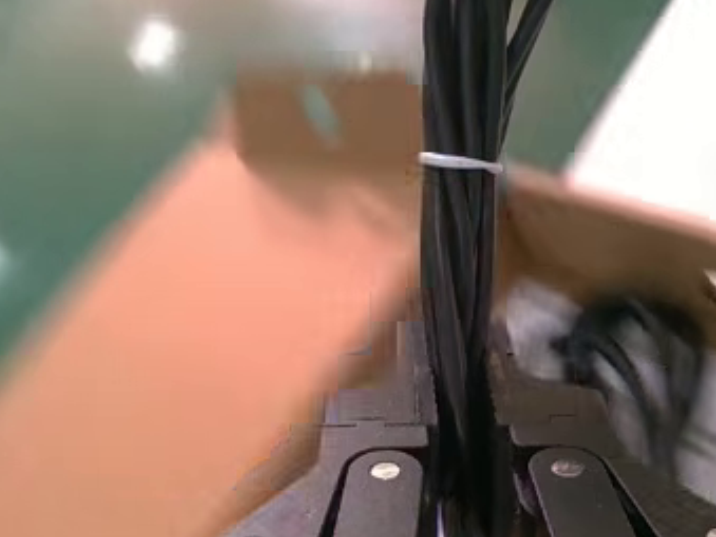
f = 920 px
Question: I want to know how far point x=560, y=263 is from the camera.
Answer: 33.6 cm.

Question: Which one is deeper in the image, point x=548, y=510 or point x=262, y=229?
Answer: Point x=262, y=229.

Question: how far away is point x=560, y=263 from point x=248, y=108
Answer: 15.4 cm.

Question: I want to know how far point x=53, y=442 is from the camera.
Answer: 39.2 cm.

